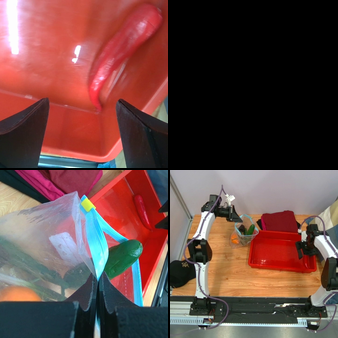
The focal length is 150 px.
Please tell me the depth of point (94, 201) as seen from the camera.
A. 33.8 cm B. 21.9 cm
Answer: A.
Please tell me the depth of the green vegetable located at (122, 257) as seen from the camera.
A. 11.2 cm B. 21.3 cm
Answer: B.
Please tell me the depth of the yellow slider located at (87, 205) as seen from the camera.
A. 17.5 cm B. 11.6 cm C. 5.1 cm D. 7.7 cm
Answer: A.
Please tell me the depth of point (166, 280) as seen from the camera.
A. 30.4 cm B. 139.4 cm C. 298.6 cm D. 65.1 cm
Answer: D.
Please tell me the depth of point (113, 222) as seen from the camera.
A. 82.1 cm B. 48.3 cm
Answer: B.
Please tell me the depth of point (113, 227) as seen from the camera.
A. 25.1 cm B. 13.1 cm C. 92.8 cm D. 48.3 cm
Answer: D.
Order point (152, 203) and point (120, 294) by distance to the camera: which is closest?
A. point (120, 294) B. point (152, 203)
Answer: A.
